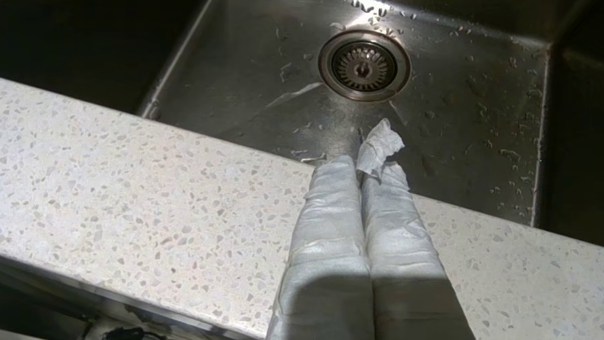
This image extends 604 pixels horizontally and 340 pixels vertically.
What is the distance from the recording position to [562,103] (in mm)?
515

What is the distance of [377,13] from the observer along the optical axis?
618mm

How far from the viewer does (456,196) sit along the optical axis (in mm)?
493

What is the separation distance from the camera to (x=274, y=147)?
53.1 centimetres

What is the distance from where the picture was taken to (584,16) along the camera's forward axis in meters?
0.527

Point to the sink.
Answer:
[468, 123]

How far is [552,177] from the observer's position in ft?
1.573
